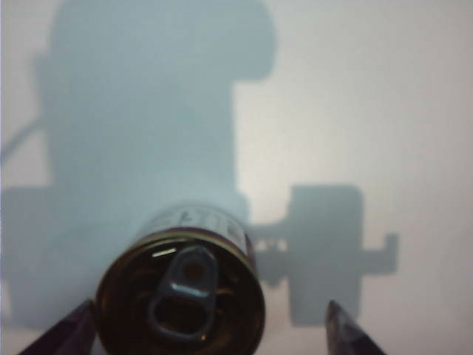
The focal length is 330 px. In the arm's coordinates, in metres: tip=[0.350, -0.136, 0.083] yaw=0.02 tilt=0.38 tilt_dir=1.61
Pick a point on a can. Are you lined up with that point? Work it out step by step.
Can: at (181, 292)
Where the gripper would land: (212, 300)
Error right in the image ~ -0.009 m
Error up in the image ~ 0.003 m
Image right, in the arm's axes = (cos(yaw), sin(yaw)) = (cos(0.02), sin(0.02)) = (1.000, 0.020)
Image up, in the arm's axes = (-sin(yaw), cos(yaw)) = (-0.020, 1.000)
Move = error right * image right + error up * image up = -0.009 * (1.000, 0.020) + 0.003 * (-0.020, 1.000) = (-0.009, 0.003) m
Target = tip + move = (0.350, -0.136) + (-0.009, 0.003) = (0.341, -0.133) m
Distance to move = sqrt((-0.009)**2 + 0.003**2) = 0.009 m
Lined up (within 0.02 m)? 0.009 < 0.02, so yes
